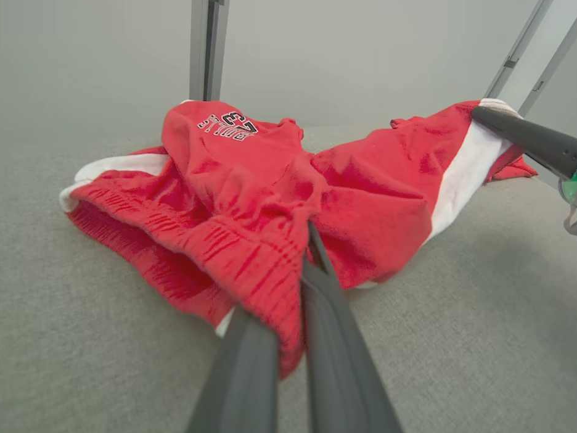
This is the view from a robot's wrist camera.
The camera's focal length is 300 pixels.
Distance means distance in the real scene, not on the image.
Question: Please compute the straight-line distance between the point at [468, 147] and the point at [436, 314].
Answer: Around 12.9 centimetres.

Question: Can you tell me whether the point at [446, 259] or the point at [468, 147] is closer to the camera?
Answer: Pretty sure it's the point at [468, 147].

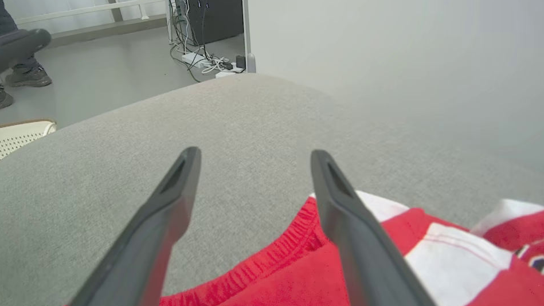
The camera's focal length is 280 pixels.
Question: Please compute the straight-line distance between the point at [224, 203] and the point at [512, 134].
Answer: Around 55.9 centimetres.

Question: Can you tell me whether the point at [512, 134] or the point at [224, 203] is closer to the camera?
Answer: Pretty sure it's the point at [224, 203].

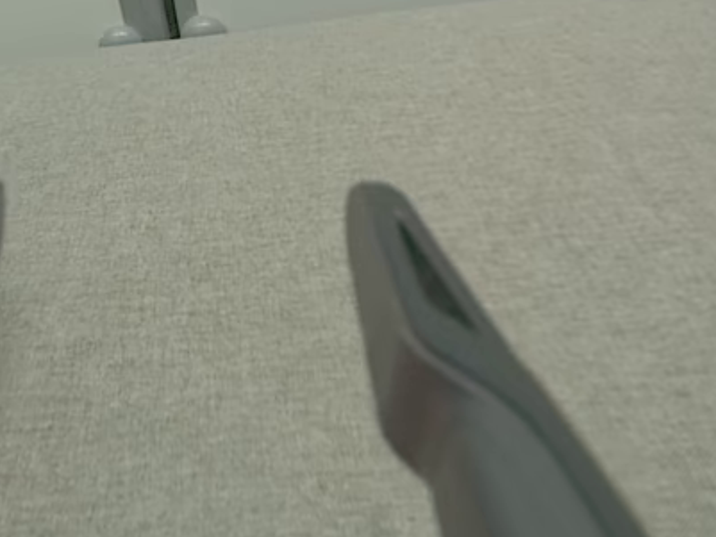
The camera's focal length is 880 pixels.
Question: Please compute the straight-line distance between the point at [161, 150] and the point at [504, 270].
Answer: Around 13.0 centimetres.

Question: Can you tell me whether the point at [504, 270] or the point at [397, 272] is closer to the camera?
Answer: Pretty sure it's the point at [397, 272].

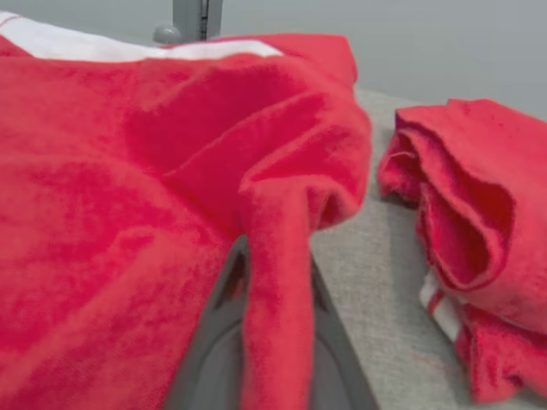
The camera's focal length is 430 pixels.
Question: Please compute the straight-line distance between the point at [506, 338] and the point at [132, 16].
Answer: Around 57.4 centimetres.

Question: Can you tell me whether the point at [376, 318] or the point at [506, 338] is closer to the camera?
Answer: Pretty sure it's the point at [506, 338].

